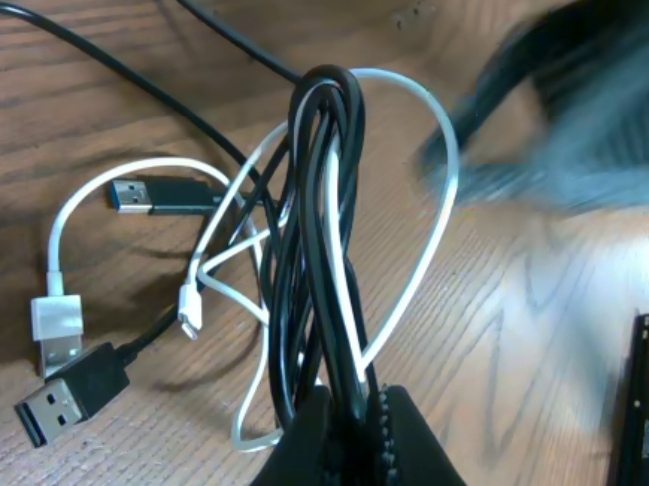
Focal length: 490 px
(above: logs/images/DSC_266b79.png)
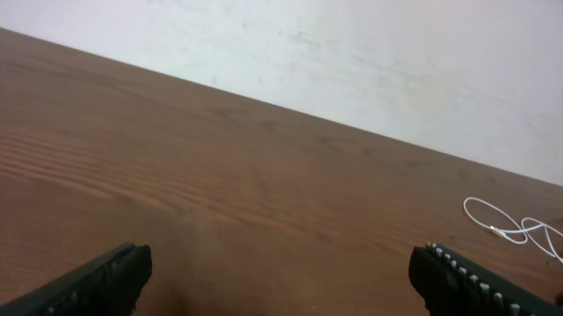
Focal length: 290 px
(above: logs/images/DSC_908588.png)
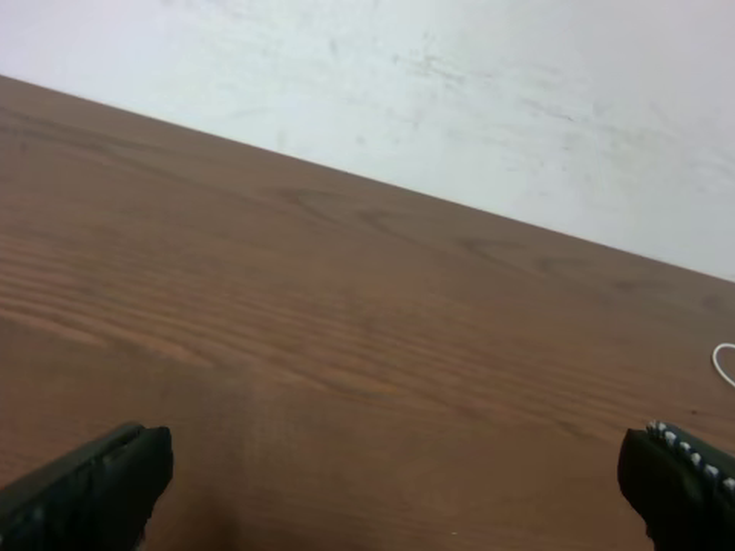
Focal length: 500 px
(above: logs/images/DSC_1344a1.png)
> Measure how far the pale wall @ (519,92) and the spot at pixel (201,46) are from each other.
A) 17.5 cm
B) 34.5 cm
B)
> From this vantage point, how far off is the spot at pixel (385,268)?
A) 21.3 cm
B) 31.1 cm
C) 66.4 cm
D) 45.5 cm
D)
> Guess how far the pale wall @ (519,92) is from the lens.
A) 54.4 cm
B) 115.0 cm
A)
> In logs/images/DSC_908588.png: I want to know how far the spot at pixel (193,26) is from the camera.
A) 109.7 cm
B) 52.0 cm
B)
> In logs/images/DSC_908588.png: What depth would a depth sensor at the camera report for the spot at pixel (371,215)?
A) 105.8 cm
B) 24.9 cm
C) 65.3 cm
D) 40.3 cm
D)
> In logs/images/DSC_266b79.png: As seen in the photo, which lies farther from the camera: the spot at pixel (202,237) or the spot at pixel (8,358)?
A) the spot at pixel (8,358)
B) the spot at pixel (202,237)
B)
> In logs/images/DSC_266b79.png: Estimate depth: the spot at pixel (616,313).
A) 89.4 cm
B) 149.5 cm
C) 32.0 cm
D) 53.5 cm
D)
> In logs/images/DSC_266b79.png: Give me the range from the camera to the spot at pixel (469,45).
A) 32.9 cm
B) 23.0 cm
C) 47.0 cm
C)
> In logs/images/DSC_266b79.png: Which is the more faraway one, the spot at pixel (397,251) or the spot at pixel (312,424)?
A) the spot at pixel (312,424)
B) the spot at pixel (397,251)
B)
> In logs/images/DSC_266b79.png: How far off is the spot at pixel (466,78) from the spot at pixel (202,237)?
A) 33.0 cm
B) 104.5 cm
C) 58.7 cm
A)
